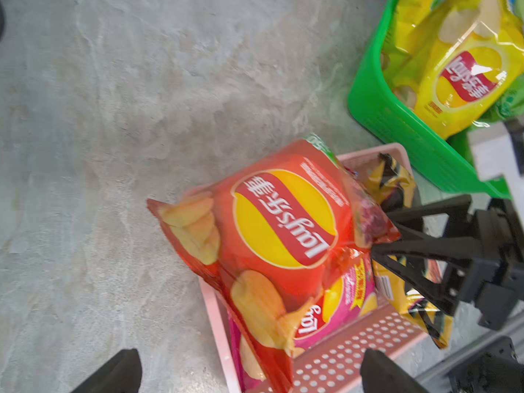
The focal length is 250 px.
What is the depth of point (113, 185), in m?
0.295
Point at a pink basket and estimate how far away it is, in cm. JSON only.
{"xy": [326, 375], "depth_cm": 29.3}
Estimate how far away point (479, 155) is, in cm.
17.1
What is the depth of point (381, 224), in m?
0.229
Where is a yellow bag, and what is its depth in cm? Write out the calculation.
Position in the image: (471, 51)
Opposite edges: (432, 11), (494, 102)
Size in the image = sqrt((494 - 432)**2 + (102 - 11)**2) = 110 px
True size ~ 15.5 cm
Depth = focal length * true size / size in the image = 250 * 15.5 / 110 = 35.2 cm
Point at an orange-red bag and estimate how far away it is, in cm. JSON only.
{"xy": [270, 231], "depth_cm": 17.6}
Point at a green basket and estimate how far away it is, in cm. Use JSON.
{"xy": [380, 112], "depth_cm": 39.2}
